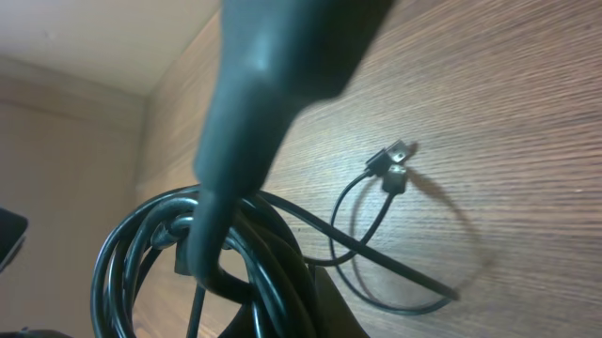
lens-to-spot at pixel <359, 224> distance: 232 mm
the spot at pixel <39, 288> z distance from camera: 695 mm
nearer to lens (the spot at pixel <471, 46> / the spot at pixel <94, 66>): the spot at pixel <471, 46>
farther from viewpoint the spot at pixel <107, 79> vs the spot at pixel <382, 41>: the spot at pixel <107, 79>
